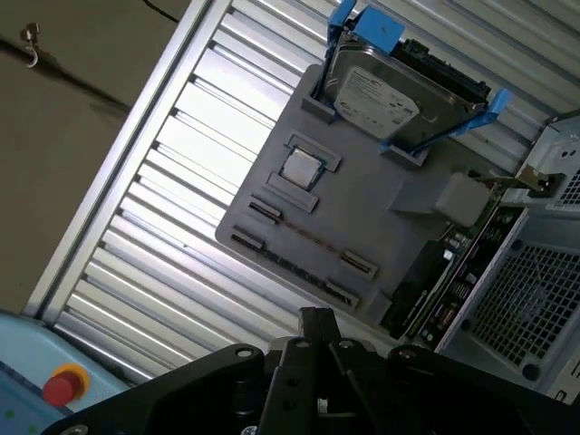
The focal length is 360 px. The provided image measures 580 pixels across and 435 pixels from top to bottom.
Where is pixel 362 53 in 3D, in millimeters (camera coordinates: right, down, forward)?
(45, -105, 223)

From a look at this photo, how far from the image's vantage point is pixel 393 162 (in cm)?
36.3

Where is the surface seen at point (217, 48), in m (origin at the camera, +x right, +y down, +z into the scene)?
(-0.076, -0.178, 0.365)

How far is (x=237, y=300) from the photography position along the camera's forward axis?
1.240 feet

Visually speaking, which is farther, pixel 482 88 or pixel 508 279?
pixel 508 279

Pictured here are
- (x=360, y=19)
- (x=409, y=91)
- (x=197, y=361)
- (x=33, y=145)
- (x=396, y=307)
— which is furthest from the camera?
(x=33, y=145)

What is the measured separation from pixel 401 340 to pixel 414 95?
0.258 metres

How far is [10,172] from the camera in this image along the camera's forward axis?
1.111 metres

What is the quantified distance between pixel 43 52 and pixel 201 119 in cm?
106.4

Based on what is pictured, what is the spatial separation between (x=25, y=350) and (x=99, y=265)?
0.101m

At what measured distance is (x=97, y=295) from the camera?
0.376 m

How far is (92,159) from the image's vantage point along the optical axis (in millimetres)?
1086

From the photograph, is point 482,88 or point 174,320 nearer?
point 482,88

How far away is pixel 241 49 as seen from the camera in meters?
0.363

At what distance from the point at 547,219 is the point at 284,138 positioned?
24.2cm

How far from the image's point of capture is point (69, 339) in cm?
37.7

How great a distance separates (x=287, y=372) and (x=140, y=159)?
0.330 metres

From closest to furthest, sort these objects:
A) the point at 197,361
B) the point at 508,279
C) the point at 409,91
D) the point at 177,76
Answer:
the point at 197,361
the point at 409,91
the point at 508,279
the point at 177,76

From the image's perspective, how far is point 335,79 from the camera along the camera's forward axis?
280mm

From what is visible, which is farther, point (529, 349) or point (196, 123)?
point (196, 123)

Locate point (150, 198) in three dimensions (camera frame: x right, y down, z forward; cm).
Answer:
(-14.6, -2.4, 37.2)

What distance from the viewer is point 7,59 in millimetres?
1080

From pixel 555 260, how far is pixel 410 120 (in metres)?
0.148
